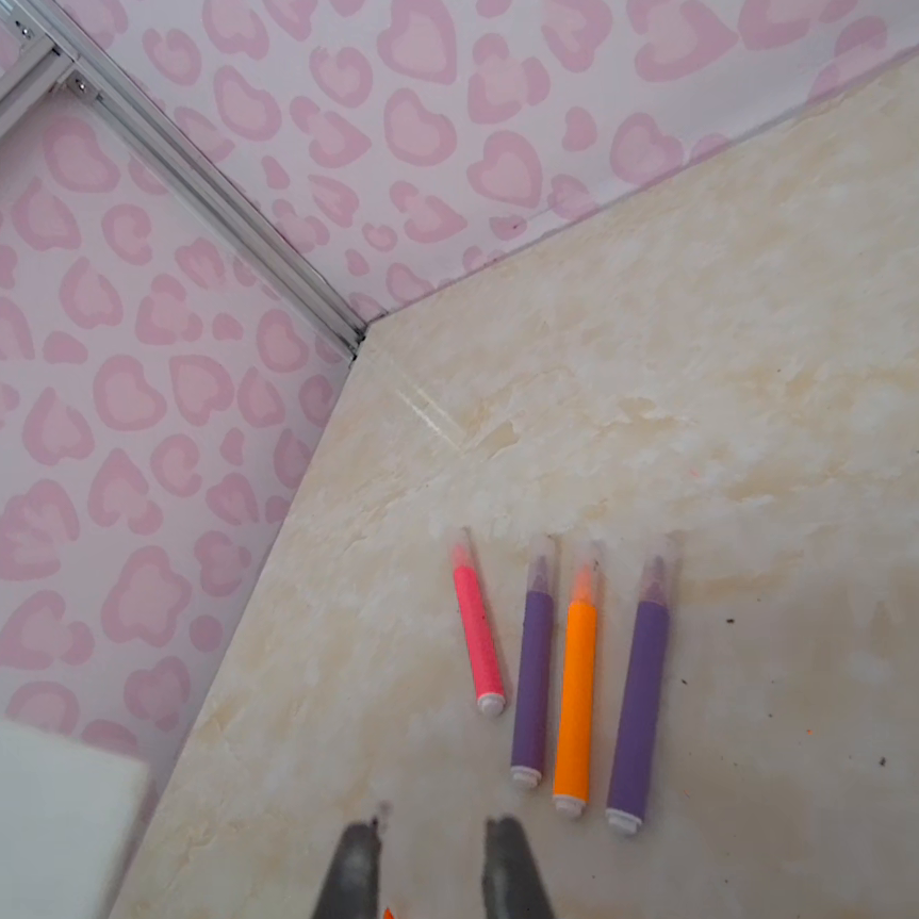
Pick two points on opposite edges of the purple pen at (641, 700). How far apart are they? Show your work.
Actual size ≈ 13.3 cm
Opposite edges: (622, 833), (664, 542)
Size in the image = √((664 - 622)² + (833 - 542)²) = 294 px
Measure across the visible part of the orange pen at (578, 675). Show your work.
Actual size ≈ 13.7 cm
Opposite edges: (569, 814), (587, 543)
Size in the image = √((587 - 569)² + (814 - 543)²) = 272 px
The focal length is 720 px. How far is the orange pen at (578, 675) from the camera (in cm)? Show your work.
Depth = focal length × actual size / size in the image = 720 × 13.7 / 272 = 36.3 cm
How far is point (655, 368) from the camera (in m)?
0.46
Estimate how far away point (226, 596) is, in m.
0.74
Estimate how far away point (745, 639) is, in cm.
32.0
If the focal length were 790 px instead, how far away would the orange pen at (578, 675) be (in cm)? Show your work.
Depth = focal length × actual size / size in the image = 790 × 13.7 / 272 = 39.8 cm
